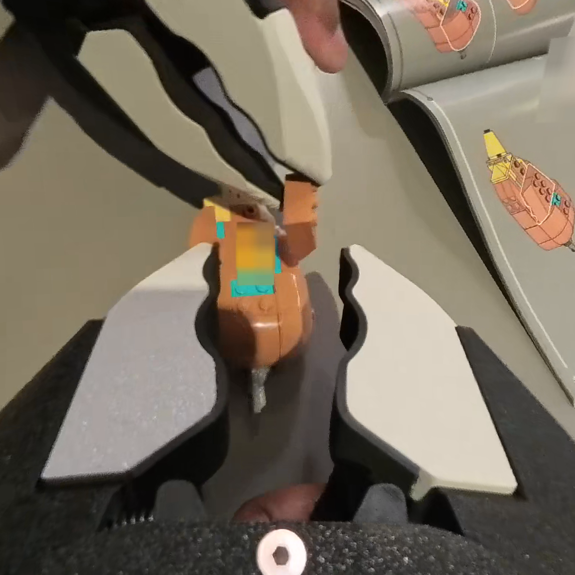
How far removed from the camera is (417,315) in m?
0.098

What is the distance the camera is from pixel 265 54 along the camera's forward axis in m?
0.115

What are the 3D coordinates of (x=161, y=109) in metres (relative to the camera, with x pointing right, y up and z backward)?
(-0.045, 0.063, -0.141)

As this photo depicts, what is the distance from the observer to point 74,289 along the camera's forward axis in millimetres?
173

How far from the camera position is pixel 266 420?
0.545ft

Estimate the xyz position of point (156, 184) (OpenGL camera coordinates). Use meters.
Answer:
(-0.065, 0.051, -0.196)

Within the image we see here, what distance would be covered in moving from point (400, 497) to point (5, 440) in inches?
2.51

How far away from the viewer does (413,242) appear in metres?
0.204

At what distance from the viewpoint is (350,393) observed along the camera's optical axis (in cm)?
7.7

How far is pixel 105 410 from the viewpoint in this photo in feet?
0.237

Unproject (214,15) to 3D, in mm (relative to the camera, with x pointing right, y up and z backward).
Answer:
(-21, 79, -114)

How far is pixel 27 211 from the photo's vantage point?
0.182 metres

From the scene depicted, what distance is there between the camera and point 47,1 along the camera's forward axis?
0.129m

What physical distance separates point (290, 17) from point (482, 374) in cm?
11.0
